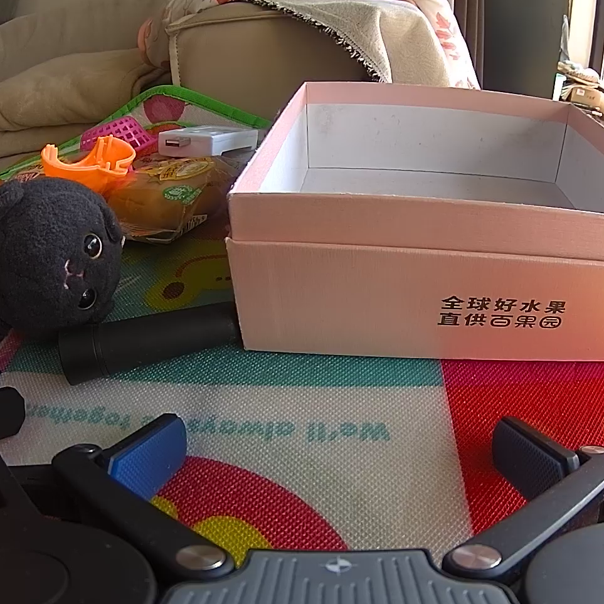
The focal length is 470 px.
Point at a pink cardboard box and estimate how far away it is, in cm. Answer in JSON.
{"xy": [476, 288], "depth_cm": 15.8}
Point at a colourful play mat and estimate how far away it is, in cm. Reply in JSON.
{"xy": [344, 389], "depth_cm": 17.0}
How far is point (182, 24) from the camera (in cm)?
36.2
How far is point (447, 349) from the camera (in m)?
0.176
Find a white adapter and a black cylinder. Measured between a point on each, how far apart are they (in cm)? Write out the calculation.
White adapter: pixel (206, 141), depth: about 29.8 cm
Black cylinder: pixel (143, 342), depth: about 16.7 cm
Gap in the image plane: about 12.9 cm
Depth gap = 29.8 - 16.7 = 13.1 cm
Total distance = sqrt(gap in the image plane^2 + depth gap^2) = sqrt(12.9^2 + 13.1^2) = 18.4 cm
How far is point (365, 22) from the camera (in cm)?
32.2
